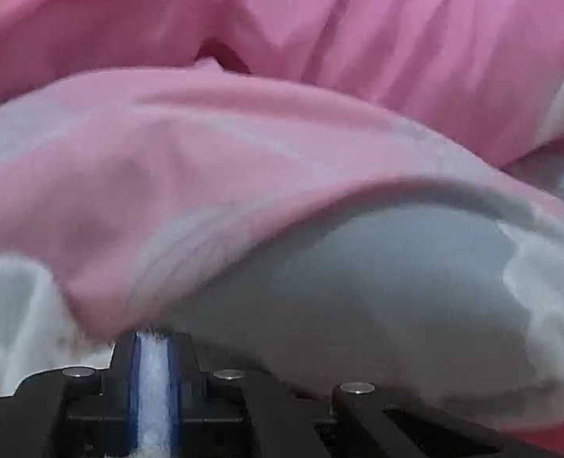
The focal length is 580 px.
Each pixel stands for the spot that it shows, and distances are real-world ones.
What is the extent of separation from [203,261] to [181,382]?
93 mm

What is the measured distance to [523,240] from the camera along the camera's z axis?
17.6 cm

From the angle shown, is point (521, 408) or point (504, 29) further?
point (504, 29)

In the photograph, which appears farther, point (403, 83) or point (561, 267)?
point (403, 83)

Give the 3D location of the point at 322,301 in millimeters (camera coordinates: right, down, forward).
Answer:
(13, 23, 184)

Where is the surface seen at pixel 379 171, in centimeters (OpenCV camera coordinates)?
(3.1, -1.7, 18.1)

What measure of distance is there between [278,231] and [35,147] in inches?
3.98

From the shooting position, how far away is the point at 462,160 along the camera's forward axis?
198mm

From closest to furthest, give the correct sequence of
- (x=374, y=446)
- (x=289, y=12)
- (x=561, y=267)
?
(x=374, y=446)
(x=561, y=267)
(x=289, y=12)

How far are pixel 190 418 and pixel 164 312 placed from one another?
0.392ft

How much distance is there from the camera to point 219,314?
199 mm

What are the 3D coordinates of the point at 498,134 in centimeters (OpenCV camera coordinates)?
(11.9, -4.9, 30.3)

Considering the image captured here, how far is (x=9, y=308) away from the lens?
19.9cm

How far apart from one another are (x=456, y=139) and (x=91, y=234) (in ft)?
0.625

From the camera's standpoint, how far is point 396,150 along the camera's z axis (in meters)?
0.192

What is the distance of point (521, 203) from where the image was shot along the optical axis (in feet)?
0.598

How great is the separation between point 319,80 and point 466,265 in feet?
0.431

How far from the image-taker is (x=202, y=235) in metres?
0.189

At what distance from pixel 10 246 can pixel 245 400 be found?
14.9 cm

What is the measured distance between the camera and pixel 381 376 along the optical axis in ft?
0.642

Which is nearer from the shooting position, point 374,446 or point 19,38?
point 374,446

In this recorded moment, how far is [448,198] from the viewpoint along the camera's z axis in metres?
0.179

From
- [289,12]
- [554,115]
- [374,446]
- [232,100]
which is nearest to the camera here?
[374,446]
